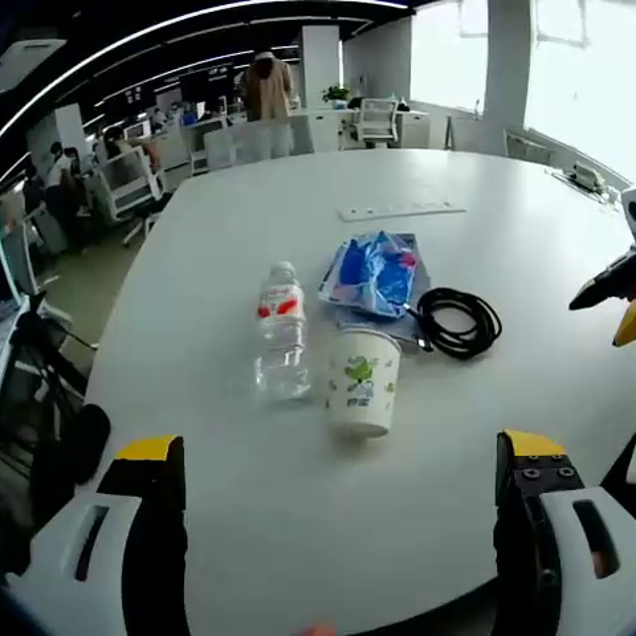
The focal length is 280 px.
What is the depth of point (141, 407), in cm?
24.9
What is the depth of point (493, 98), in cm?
198.7
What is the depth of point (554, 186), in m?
0.849
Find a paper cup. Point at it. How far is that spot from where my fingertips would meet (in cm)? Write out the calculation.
Where the fingertips would meet: pixel (335, 422), depth ≈ 12.4 cm
Paper cup: pixel (366, 354), depth ≈ 22.8 cm
Forward = object depth − fingertip depth = 22.8 − 12.4 = 10.4 cm
Right of the fingertips ≈ 2.3 cm
Down from the fingertips ≈ -1.8 cm
Total distance = √(forward² + right² + down²) = √(10.4² + 2.3² + (-1.8)²) = 10.8 cm
